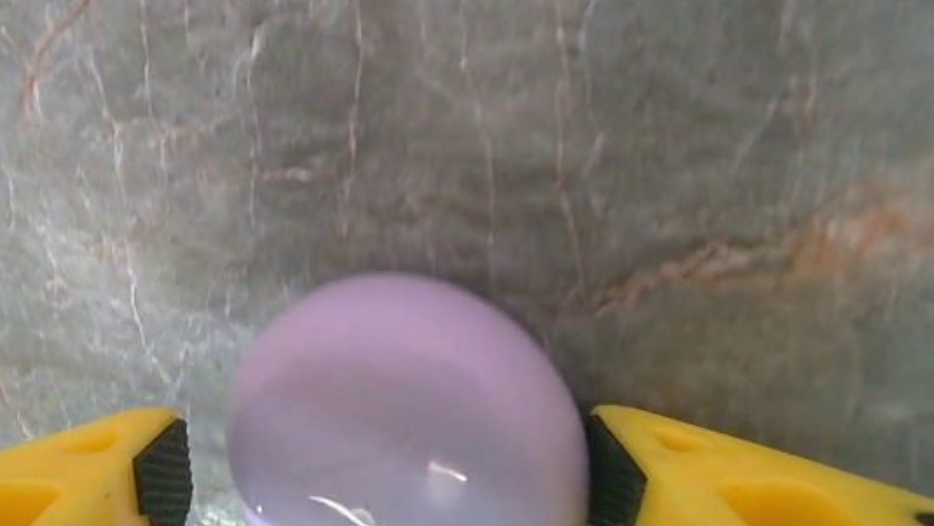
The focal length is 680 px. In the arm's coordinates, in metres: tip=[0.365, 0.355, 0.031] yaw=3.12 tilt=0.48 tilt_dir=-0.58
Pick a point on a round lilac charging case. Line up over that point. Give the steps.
Round lilac charging case: pixel (405, 442)
Going straight down, the gripper lands at: (385, 438)
Offset right in the picture ≈ 0.008 m
Offset up in the picture ≈ 0.007 m
Picture right, in the arm's axes = (cos(yaw), sin(yaw)) = (cos(3.12), sin(3.12)) = (-1.000, 0.022)
Picture up, in the arm's axes = (-sin(yaw), cos(yaw)) = (-0.022, -1.000)
Move = offset right × picture right + offset up × picture up = 0.008 × (-1.000, 0.022) + 0.007 × (-0.022, -1.000) = (-0.008, -0.007) m
Target = tip + move = (0.365, 0.355) + (-0.008, -0.007) = (0.357, 0.348) m
Length of the move = √((-0.008)² + (-0.007)²) = 0.011 m
Lined up before the move (within 0.02 m)? 0.011 < 0.02, so yes
